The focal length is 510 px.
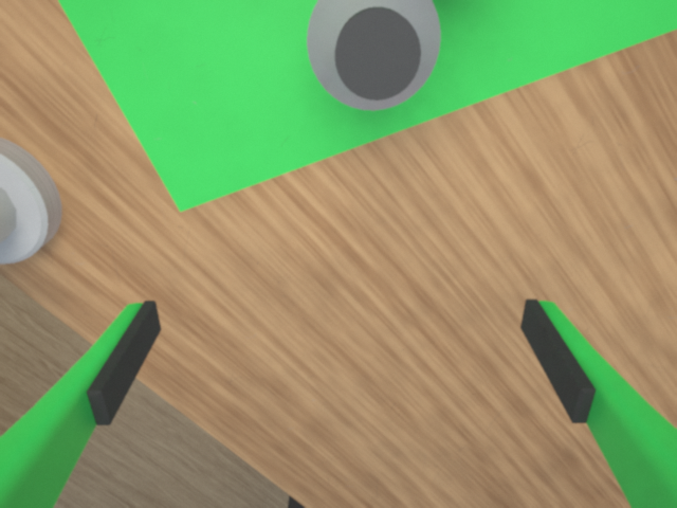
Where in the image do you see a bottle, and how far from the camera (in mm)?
(372, 49), 175 mm

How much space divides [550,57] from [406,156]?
103 mm

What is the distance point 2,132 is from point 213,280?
0.171 metres

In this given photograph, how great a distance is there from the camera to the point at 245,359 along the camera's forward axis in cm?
42.5

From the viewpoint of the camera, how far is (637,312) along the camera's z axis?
15.48 inches

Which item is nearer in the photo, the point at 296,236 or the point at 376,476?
the point at 296,236

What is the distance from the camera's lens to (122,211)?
363mm

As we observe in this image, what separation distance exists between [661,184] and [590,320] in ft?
0.377

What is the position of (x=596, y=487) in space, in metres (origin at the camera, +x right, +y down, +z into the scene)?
(0.250, 0.227, 0.491)

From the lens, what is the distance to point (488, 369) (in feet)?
1.392

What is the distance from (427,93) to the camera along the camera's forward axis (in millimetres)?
316

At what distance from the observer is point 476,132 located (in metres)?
0.329

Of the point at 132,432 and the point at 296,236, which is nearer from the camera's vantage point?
the point at 296,236

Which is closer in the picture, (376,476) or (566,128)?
(566,128)

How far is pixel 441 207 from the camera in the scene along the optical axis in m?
0.355

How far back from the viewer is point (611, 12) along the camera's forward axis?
29.2cm

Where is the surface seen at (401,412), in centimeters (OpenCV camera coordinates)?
(5.6, 14.1, 45.0)

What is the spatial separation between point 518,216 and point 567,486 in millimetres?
301
